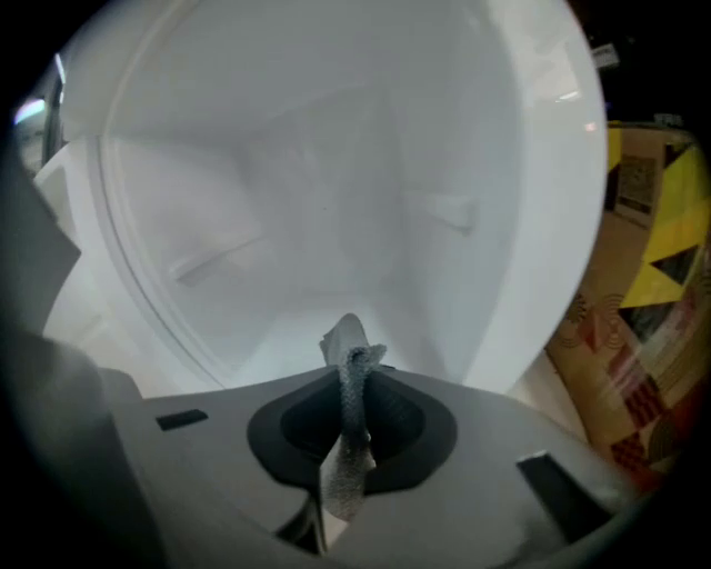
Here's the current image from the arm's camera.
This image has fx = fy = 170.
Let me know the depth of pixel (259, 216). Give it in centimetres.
19.9
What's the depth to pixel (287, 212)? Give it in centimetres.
19.6
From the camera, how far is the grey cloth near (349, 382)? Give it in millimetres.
90
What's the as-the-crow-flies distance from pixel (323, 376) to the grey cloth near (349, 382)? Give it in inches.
0.7
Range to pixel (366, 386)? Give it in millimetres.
91
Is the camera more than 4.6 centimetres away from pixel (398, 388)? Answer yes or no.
Yes
